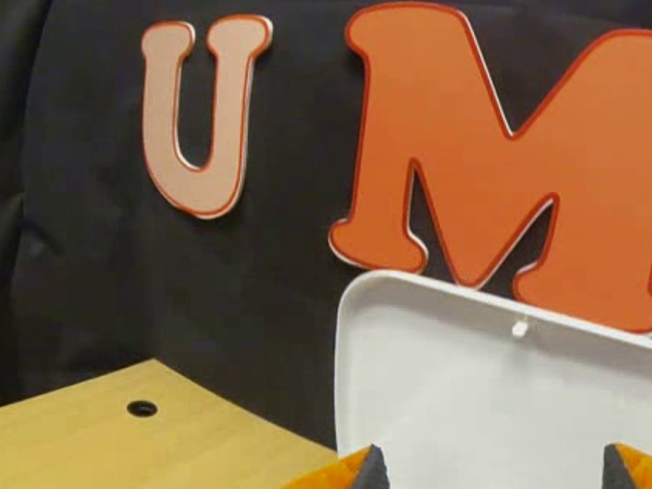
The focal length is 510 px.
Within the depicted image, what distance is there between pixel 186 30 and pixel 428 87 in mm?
387

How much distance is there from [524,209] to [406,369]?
0.755 ft

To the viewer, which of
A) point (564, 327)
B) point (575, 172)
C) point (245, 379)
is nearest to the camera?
point (564, 327)

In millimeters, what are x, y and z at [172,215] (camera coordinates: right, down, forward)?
(-235, -46, 722)

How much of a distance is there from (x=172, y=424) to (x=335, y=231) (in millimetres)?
483

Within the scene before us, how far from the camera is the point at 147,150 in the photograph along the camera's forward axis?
0.720 metres

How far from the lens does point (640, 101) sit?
1.026ft

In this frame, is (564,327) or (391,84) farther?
(391,84)

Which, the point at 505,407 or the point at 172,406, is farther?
the point at 172,406

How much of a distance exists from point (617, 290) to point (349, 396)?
258 millimetres

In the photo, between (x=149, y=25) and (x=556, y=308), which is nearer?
(x=556, y=308)

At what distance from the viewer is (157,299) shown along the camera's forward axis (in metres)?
0.838

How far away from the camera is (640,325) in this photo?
35.8 centimetres

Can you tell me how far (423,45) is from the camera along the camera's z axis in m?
0.409

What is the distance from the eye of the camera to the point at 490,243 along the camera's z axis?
1.380ft

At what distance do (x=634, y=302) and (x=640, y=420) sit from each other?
9.40 inches

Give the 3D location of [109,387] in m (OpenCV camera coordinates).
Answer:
(-0.417, 0.281, 0.812)

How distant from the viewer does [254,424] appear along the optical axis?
76.0cm

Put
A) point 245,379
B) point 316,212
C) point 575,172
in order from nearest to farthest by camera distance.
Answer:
point 575,172, point 316,212, point 245,379

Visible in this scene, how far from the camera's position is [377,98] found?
45.0 cm

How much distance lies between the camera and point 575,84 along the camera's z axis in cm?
34.2

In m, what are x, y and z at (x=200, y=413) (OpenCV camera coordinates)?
(-0.229, 0.311, 0.775)

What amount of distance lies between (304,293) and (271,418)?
11.67 inches
